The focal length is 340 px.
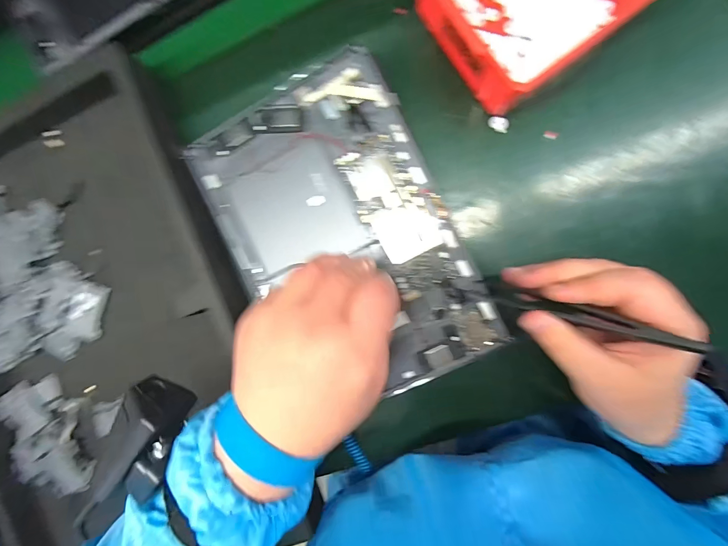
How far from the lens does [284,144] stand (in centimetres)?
27.8

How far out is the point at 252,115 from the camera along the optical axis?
27.6cm

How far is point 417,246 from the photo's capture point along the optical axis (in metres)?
0.27

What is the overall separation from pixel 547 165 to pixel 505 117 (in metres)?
0.05

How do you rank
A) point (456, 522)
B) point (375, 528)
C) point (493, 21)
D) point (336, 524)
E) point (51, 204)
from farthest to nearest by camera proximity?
point (51, 204)
point (493, 21)
point (336, 524)
point (375, 528)
point (456, 522)

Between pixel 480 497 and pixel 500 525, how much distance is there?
0.02 metres

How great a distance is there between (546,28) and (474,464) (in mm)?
320

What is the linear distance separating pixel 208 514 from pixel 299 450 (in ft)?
0.16

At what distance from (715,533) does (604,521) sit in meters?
0.07

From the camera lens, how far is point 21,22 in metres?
0.31

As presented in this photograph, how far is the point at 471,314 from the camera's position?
0.879ft

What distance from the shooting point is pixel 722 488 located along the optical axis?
203mm

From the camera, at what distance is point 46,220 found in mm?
316

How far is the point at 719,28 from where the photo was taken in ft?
0.84

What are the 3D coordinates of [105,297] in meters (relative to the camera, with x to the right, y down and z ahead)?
(-0.238, 0.023, 0.317)

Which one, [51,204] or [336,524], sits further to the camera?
[51,204]

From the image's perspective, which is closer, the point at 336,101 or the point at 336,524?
the point at 336,524

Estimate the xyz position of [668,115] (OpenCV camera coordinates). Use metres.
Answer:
(0.236, -0.122, 0.266)

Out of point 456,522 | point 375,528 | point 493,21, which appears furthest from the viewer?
point 493,21

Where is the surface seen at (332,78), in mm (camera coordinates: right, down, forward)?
(-25, -152, 269)

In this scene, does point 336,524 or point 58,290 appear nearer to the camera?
point 336,524

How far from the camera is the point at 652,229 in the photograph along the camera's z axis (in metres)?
0.27

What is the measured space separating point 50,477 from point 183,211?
0.29 meters
